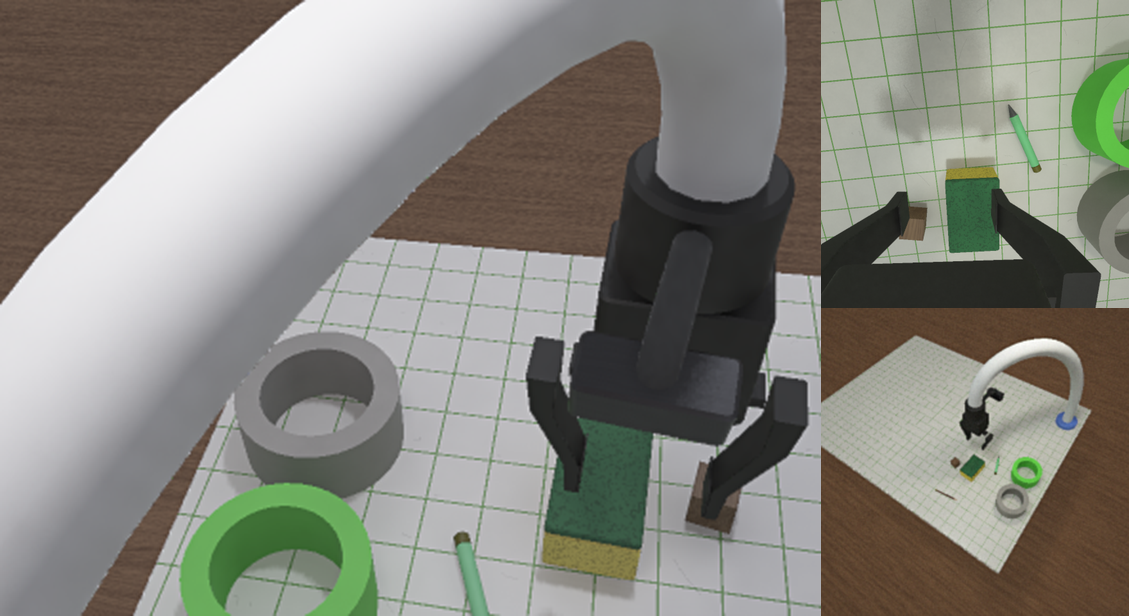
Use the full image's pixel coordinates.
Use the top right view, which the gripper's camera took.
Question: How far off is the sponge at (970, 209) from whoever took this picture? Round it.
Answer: Roughly 25cm from the viewpoint.

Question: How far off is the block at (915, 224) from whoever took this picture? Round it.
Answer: Roughly 26cm from the viewpoint.

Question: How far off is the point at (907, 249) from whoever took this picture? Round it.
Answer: Roughly 30cm from the viewpoint.

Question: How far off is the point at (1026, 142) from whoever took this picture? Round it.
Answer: Roughly 26cm from the viewpoint.

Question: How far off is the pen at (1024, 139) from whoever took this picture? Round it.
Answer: Roughly 26cm from the viewpoint.

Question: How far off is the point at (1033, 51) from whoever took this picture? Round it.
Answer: Roughly 25cm from the viewpoint.

